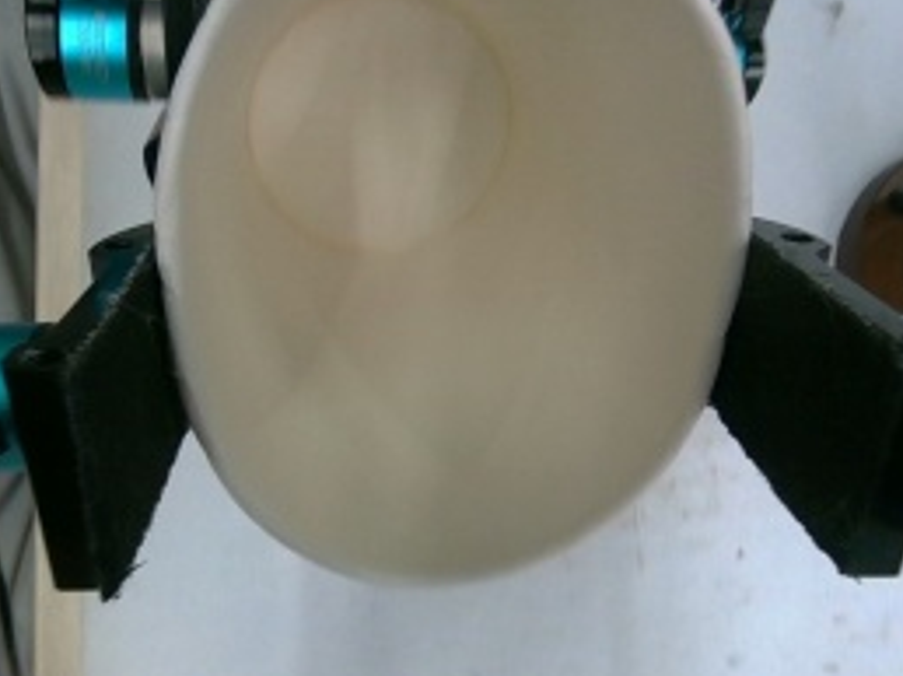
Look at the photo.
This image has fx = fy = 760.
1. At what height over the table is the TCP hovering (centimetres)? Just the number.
12.1
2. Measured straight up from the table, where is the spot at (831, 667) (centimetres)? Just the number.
0.0
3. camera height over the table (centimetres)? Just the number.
23.1
